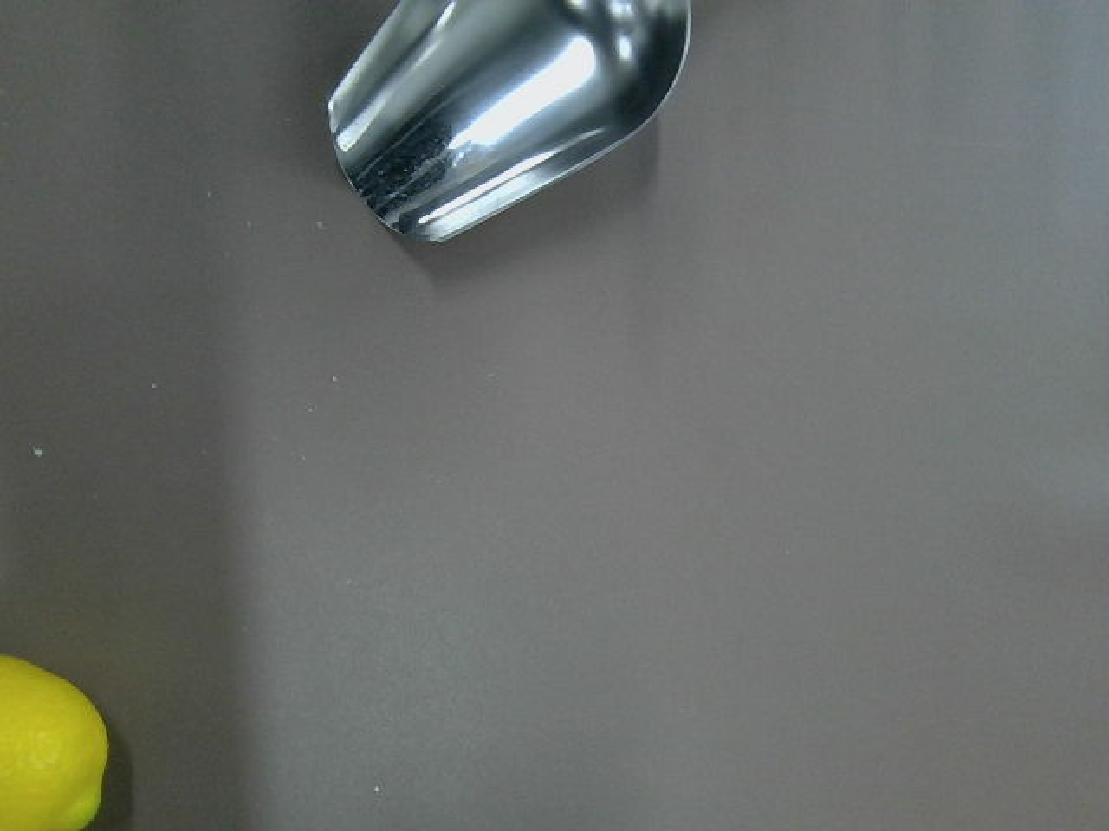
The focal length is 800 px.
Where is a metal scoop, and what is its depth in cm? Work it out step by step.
Position in the image: (503, 104)
Edges: (328, 121), (647, 121)
Apparent span = 647 - 328 = 319 px
Physical span: about 12.4 cm
Depth = focal length * physical span / apparent span = 800 * 12.4 / 319 = 31.1 cm
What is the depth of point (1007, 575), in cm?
39.3
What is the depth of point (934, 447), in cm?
38.1
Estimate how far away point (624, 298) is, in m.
0.351
